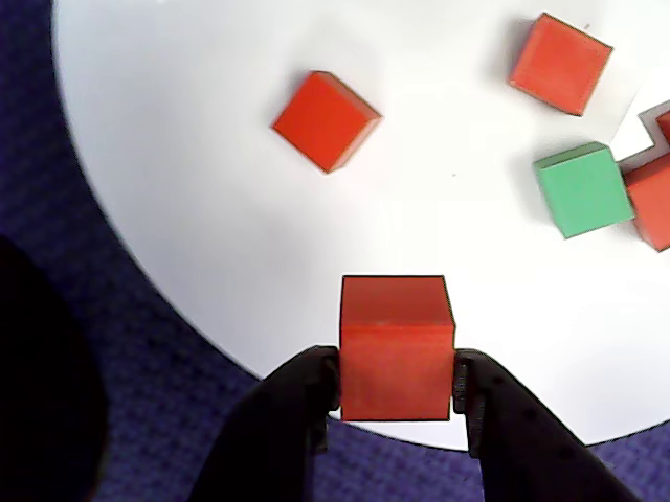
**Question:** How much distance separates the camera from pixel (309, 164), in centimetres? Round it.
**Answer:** In camera coordinates, pixel (309, 164) has a depth of 19 cm.

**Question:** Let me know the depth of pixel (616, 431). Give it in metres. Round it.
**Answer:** The estimated depth of pixel (616, 431) from the camera is 0.19 m.

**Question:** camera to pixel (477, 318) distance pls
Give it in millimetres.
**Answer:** Pixel (477, 318) has a depth from the camera of 188 mm.

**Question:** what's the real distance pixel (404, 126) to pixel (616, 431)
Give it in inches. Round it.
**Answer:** Measured in 3D, the distance from pixel (404, 126) to pixel (616, 431) is 5 in.

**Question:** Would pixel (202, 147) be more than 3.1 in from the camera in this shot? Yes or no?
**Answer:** yes

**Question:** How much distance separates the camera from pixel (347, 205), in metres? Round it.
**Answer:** The z-distance from the camera to pixel (347, 205) is 0.19 m.

